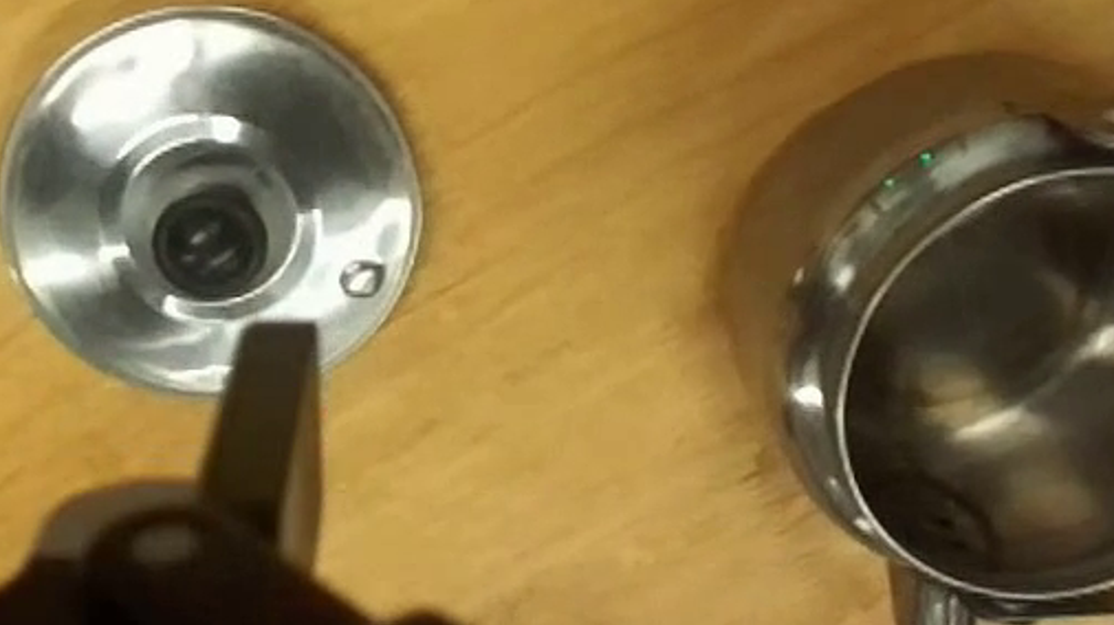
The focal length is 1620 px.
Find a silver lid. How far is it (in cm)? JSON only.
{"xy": [212, 161], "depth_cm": 35.6}
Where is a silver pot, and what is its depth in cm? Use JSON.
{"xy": [1044, 348], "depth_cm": 39.9}
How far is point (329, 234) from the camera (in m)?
0.369
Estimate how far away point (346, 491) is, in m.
0.405
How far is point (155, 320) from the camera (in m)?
0.372
